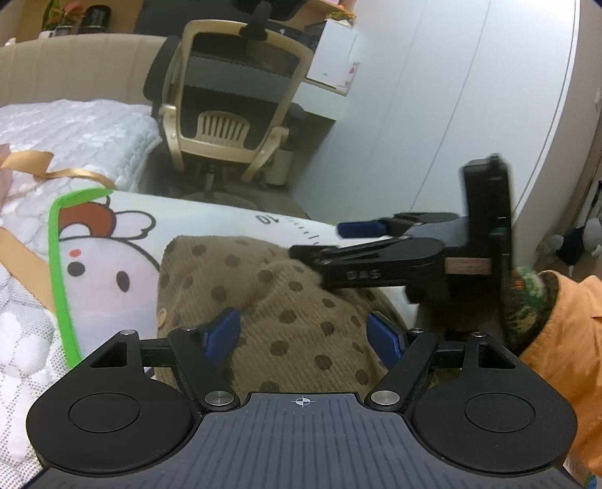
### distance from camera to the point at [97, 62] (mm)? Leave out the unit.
766

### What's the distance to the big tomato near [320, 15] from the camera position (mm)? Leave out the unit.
Not in frame

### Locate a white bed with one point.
[75, 128]

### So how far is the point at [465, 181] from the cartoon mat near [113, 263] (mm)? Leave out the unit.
278

